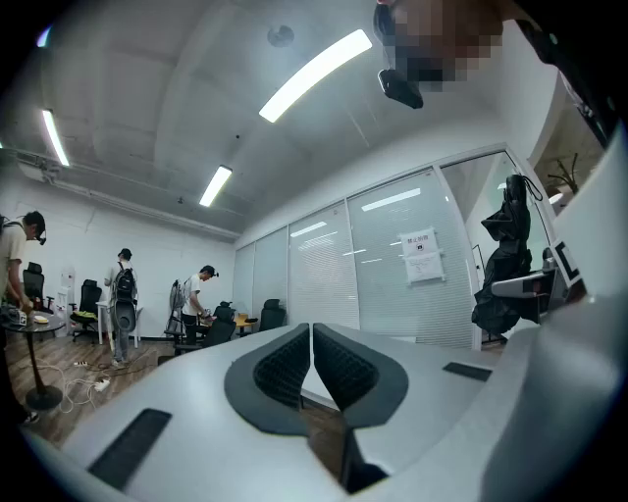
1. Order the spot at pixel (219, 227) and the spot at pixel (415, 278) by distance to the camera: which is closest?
The spot at pixel (415, 278)
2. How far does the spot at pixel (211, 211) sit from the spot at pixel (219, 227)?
0.61 m
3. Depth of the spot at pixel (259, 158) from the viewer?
2.21 m
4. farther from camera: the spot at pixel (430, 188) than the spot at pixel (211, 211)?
No
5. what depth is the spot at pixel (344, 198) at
1.67 m
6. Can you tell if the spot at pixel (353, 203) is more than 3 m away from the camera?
No
